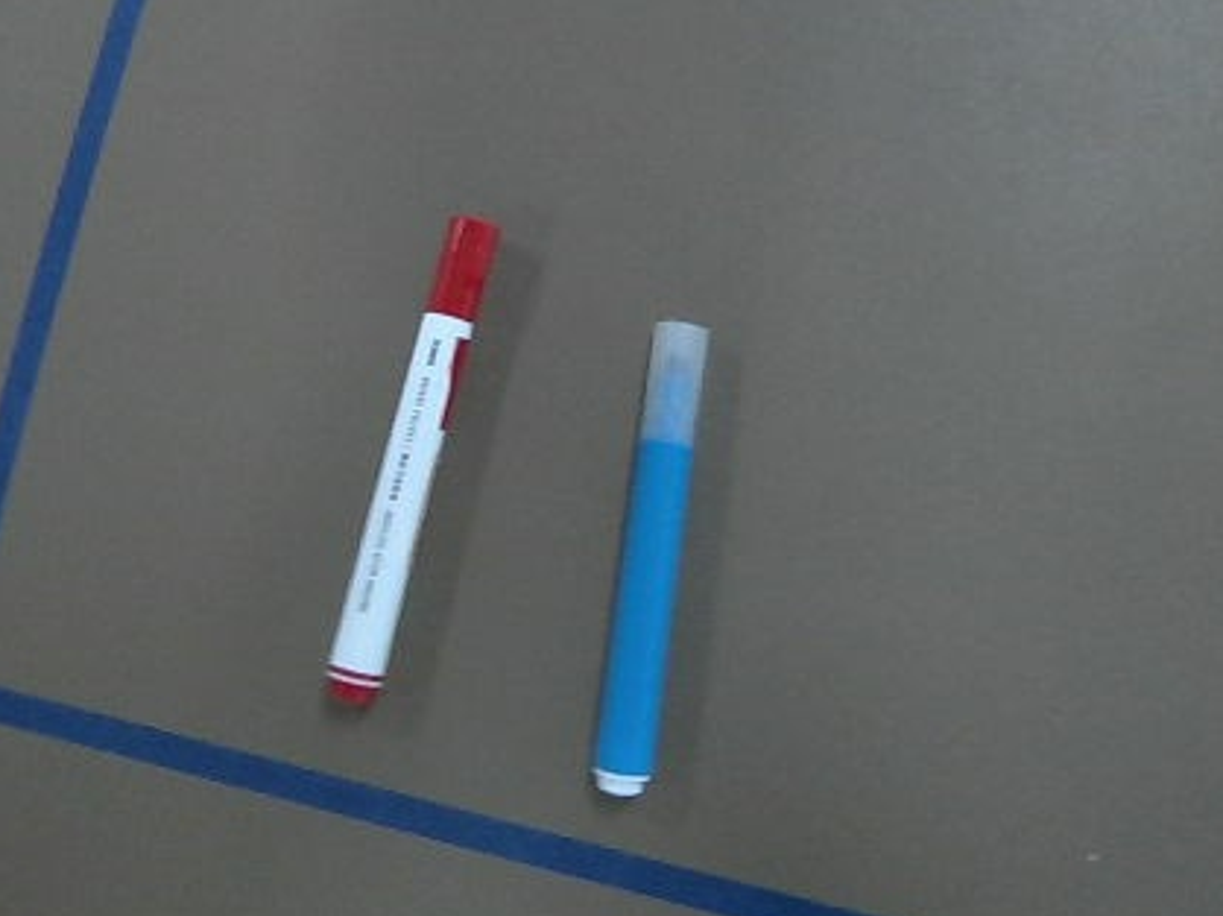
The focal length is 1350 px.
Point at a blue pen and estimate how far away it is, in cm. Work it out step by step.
Position in the image: (677, 367)
Edge pixels: (620, 795), (681, 322)
Apparent size = √((681 − 620)² + (795 − 322)²) = 477 px
Real size ≈ 13.3 cm
Distance from the camera = focal length × real size / apparent size = 1350 × 13.3 / 477 = 37.6 cm
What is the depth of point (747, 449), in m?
0.395
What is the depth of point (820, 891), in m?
0.371
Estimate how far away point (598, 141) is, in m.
0.416
